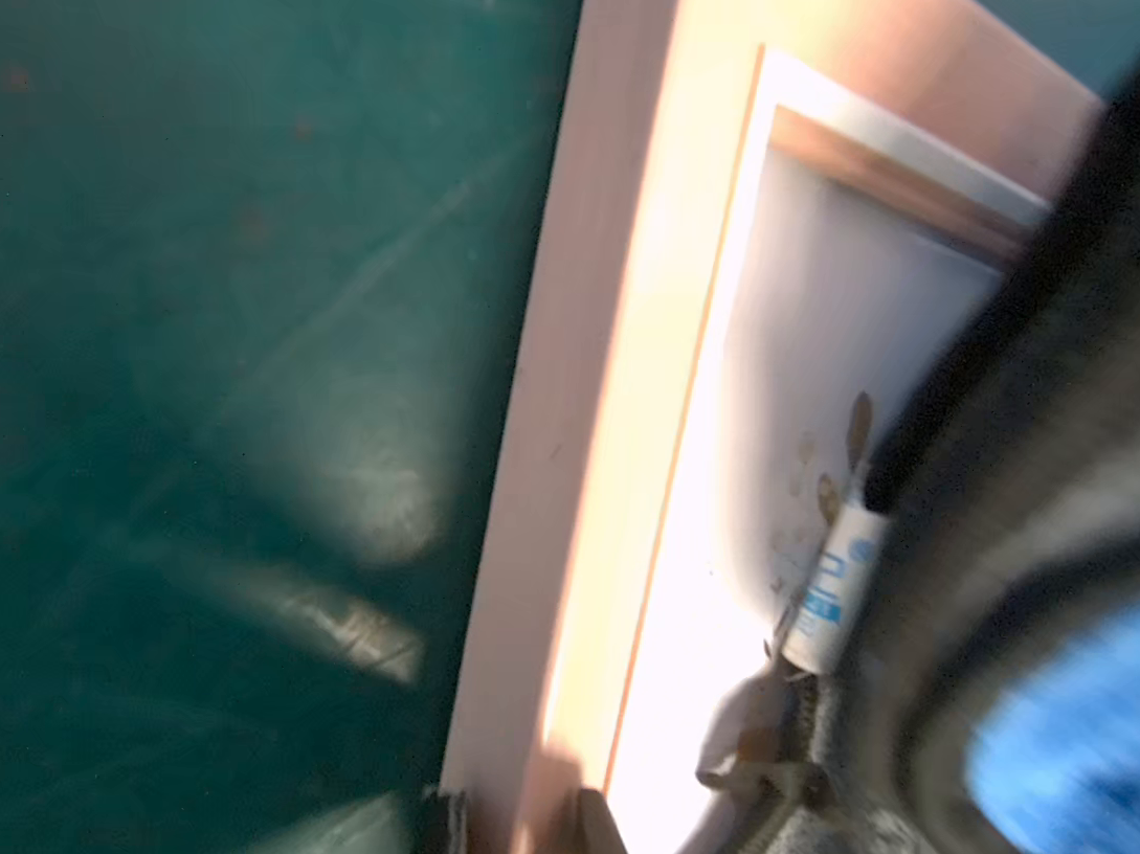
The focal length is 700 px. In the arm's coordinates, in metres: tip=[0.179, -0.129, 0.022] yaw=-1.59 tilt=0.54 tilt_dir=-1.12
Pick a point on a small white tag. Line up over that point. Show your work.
Small white tag: at (827, 610)
Where the gripper would land: (522, 768)
Offset right in the image: about 0.050 m
Offset up in the image: about 0.011 m
Image right, in the arm's axes = (cos(yaw), sin(yaw)) = (cos(-1.59), sin(-1.59)) = (-0.019, -1.000)
Image up, in the arm's axes = (-sin(yaw), cos(yaw)) = (1.000, -0.019)
Move = offset right * image right + offset up * image up = 0.050 * (-0.019, -1.000) + 0.011 * (1.000, -0.019) = (0.010, -0.050) m
Target = tip + move = (0.179, -0.129) + (0.010, -0.050) = (0.189, -0.179) m
Distance to move = sqrt(0.010^2 + (-0.050)^2) = 0.051 m
Lined up already (within 0.02 m)? 0.051 >= 0.02, so no
